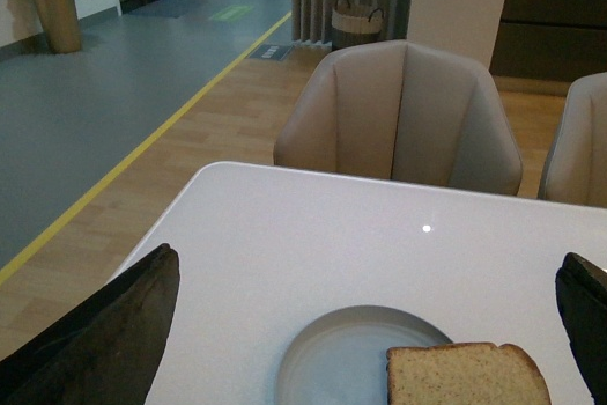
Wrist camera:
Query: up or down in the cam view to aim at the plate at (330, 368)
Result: down
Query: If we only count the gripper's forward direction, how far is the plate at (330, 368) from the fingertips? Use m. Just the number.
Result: 0.226
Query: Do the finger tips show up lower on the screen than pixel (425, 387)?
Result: no
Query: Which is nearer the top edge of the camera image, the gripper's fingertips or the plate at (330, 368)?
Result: the gripper's fingertips
